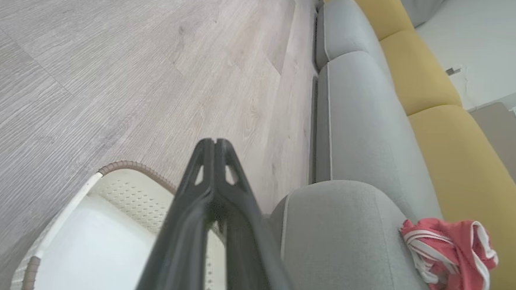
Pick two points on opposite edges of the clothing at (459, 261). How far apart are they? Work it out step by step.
Real size ~ 13.9 cm
Edges: (424, 279), (491, 245)
Size in the image = sqrt((491 - 424)**2 + (279 - 245)**2) = 75 px
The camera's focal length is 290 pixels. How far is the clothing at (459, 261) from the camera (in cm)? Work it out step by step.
Distance from the camera = focal length * real size / size in the image = 290 * 13.9 / 75 = 53.7 cm
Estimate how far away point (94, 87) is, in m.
0.607
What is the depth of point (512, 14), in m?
2.325
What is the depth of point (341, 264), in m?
0.553
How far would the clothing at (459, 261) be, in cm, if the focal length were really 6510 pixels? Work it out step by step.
Distance from the camera = focal length * real size / size in the image = 6510 * 13.9 / 75 = 1206.5 cm
